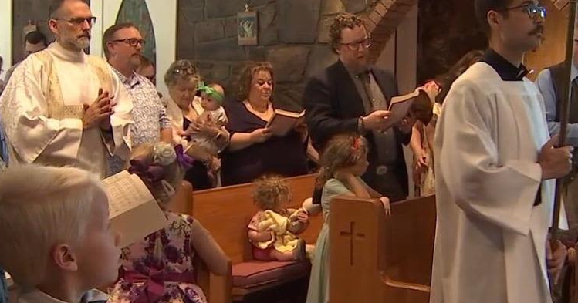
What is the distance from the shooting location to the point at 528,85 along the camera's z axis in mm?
2373

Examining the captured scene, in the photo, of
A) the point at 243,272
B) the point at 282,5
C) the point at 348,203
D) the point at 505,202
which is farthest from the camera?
the point at 282,5

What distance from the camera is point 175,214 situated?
8.60 ft

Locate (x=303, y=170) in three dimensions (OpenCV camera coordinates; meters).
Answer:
(0.08, 0.10, 4.75)

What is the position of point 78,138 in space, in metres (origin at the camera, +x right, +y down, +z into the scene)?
(-0.79, -0.05, 3.32)

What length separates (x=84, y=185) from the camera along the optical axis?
4.23 ft

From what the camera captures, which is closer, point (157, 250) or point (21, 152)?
point (157, 250)

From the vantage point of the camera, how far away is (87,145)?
3420 millimetres

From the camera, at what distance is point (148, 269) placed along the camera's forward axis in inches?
103

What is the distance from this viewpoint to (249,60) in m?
6.36

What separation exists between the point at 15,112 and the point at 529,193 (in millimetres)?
1964

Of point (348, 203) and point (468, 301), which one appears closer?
point (468, 301)

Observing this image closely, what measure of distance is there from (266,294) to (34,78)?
1.56m

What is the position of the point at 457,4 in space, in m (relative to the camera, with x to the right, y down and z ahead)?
(1.39, -1.22, 7.09)

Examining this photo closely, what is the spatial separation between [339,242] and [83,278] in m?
2.04

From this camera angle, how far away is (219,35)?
6479mm

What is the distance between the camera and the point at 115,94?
3.53 m

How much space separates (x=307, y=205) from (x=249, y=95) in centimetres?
101

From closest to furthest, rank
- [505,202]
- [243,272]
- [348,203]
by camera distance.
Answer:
1. [505,202]
2. [348,203]
3. [243,272]

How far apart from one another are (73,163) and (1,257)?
216 centimetres

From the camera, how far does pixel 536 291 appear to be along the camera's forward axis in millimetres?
2295

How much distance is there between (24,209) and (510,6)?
1.54m

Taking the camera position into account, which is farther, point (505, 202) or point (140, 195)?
point (505, 202)
